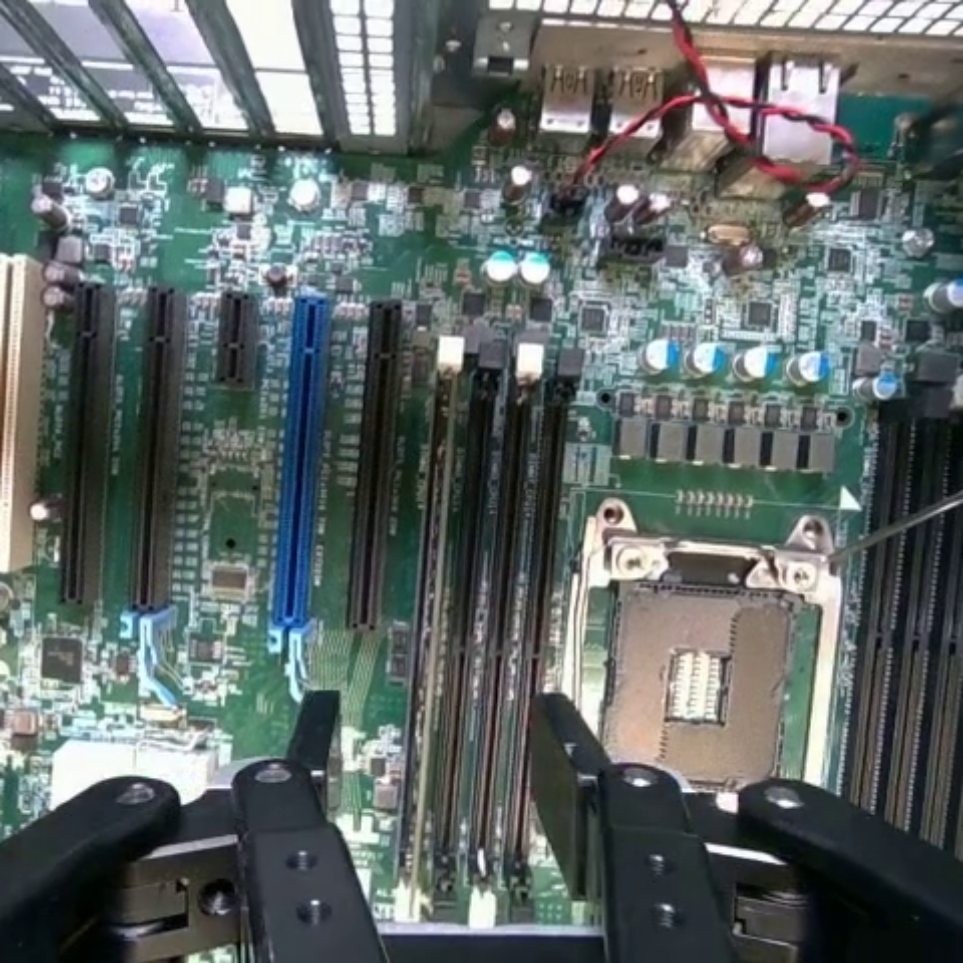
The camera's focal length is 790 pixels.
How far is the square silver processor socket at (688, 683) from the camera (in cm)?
22.3
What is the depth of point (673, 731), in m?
0.224
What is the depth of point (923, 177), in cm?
21.7
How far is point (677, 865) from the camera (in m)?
0.085
